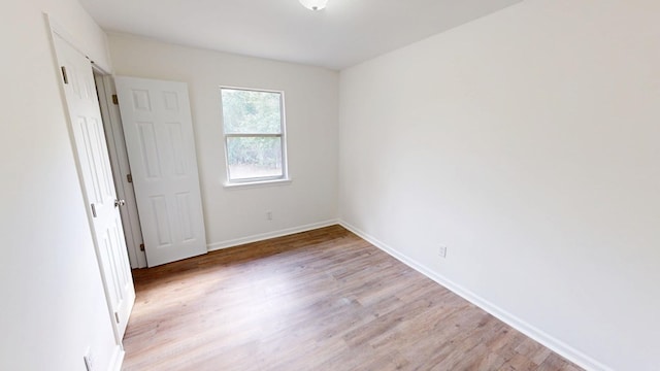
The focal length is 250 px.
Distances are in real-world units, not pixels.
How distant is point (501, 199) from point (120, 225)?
10.8ft

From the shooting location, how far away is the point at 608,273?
153cm

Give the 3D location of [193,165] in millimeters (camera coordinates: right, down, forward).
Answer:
(-1621, -239, 2945)

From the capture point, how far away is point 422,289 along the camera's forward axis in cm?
250

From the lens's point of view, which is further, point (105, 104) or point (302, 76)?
point (302, 76)

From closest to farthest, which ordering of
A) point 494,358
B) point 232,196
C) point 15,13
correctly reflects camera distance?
point 15,13
point 494,358
point 232,196

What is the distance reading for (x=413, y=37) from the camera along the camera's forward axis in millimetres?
2445

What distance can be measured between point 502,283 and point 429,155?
1.31 meters

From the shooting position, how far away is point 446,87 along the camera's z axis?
234 centimetres

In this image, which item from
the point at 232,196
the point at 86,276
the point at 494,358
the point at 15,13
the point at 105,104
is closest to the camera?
the point at 15,13

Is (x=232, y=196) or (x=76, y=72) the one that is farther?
(x=232, y=196)

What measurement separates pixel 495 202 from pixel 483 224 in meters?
0.23

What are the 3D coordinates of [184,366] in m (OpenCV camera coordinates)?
(-0.98, 1.22, 1.67)

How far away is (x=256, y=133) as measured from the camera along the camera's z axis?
3.41m

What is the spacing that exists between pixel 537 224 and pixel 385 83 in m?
2.11

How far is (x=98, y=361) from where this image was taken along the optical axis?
4.67 feet

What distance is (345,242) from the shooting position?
3.54 meters

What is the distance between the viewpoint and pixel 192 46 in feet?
9.15

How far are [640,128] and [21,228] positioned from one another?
2.95 meters

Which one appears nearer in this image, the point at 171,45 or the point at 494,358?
the point at 494,358

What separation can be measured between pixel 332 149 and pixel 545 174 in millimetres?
2718

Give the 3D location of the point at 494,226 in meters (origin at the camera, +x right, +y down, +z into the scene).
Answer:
(1.39, 0.34, 2.10)

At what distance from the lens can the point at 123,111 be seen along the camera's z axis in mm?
2502
